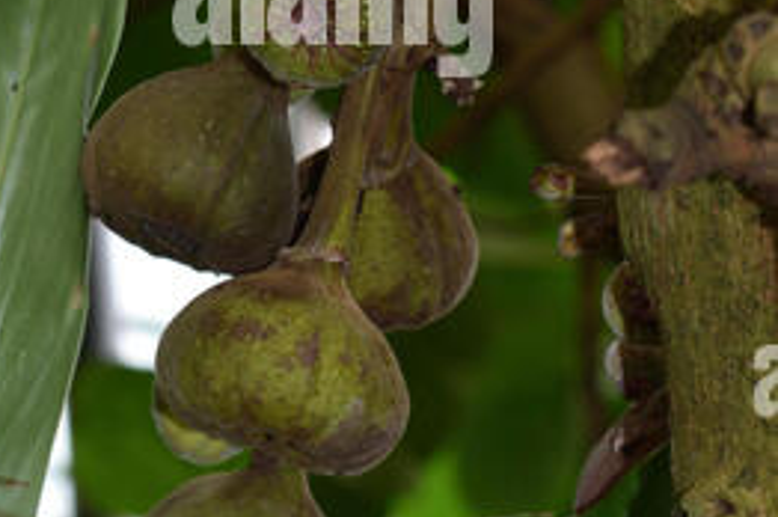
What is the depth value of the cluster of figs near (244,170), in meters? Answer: about 0.509 meters
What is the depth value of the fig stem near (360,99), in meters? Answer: about 0.512 meters
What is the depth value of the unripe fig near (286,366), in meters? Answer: about 0.477 meters
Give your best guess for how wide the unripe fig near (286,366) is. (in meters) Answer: about 0.044 meters
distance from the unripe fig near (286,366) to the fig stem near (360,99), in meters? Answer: about 0.059 meters
